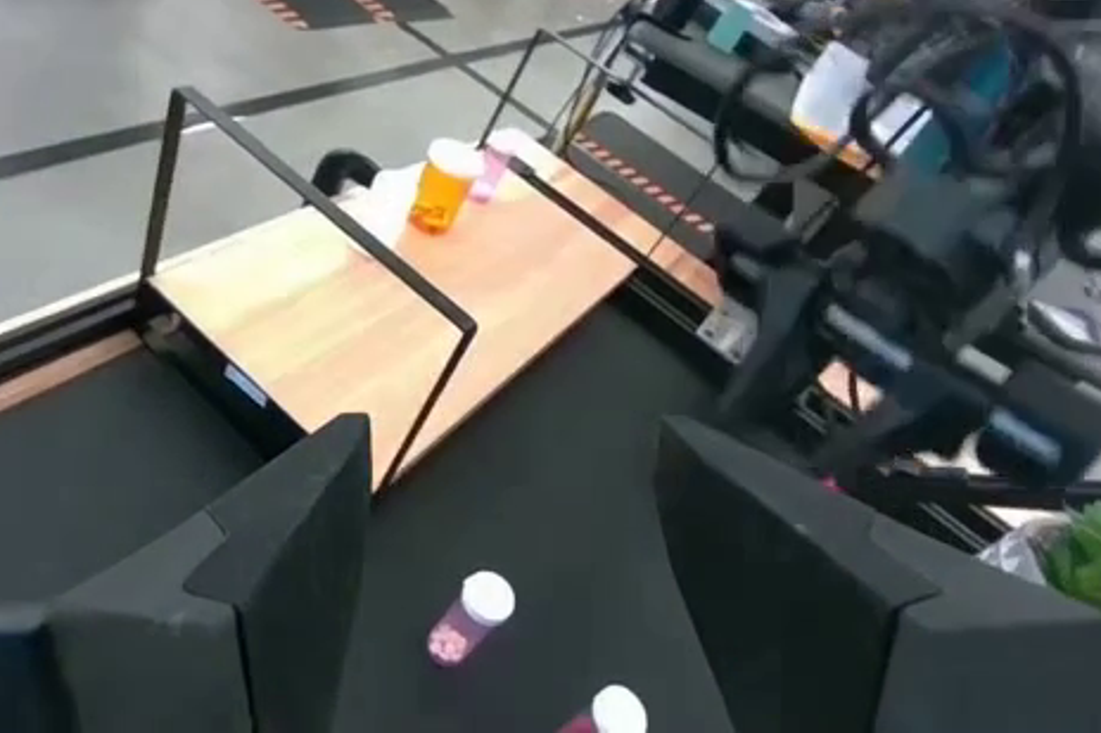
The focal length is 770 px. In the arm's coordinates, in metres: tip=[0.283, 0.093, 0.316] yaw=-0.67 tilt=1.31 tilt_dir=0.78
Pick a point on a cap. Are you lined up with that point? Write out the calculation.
Cap: pixel (489, 601)
Spot straight below the gripper: below the image
Gap right in the image ≈ 0.117 m
Gap up in the image ≈ 0.145 m
Image right, in the arm's axes = (cos(yaw), sin(yaw)) = (cos(-0.67), sin(-0.67)) = (0.784, -0.621)
Image up, in the arm's axes = (-sin(yaw), cos(yaw)) = (0.621, 0.784)
Move = gap right * image right + gap up * image up = 0.117 * (0.784, -0.621) + 0.145 * (0.621, 0.784) = (0.182, 0.041) m
New position = tip + move = (0.283, 0.093) + (0.182, 0.041) = (0.465, 0.134) m
Length of the move = sqrt(0.182^2 + 0.041^2) = 0.187 m
Lined up (within 0.02 m)? 0.187 >= 0.02, so no
